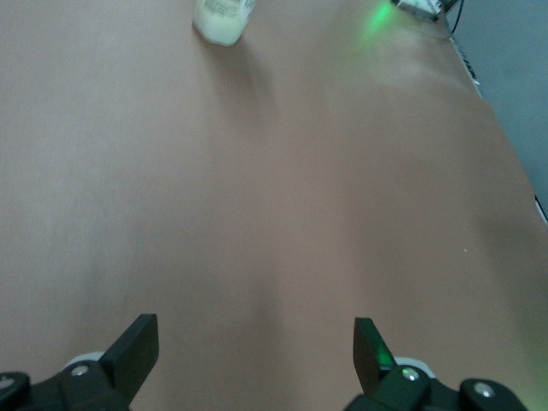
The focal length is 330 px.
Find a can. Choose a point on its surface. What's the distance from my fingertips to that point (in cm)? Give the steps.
Where the fingertips would meet: pixel (255, 334), depth ≈ 16.4 cm
Can: pixel (224, 17), depth ≈ 42.2 cm
Forward = object depth - fingertip depth = 42.2 - 16.4 = 25.8 cm
Right of the fingertips ≈ -5.6 cm
Down from the fingertips ≈ -30.8 cm
Straight-line distance = sqrt(forward^2 + right^2 + down^2) = sqrt(25.8^2 + (-5.6)^2 + (-30.8)^2) = 40.6 cm
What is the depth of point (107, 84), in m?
0.350
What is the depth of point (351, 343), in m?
0.339
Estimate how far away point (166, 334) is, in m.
0.270
